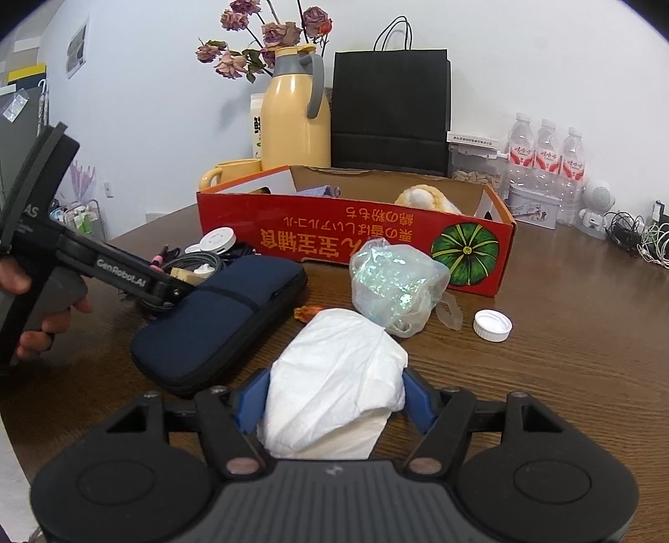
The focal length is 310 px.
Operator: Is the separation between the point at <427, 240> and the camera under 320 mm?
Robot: Yes.
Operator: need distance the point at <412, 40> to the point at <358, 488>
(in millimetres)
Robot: Close to 819 mm.
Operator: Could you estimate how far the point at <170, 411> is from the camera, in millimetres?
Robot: Its depth is about 83 mm.
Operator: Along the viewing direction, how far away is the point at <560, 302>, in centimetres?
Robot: It's roughly 25.8 cm from the lens.
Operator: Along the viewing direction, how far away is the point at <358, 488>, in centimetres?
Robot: Roughly 5.0 cm from the viewpoint.
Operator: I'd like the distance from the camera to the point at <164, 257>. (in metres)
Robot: Depth: 0.287 m.
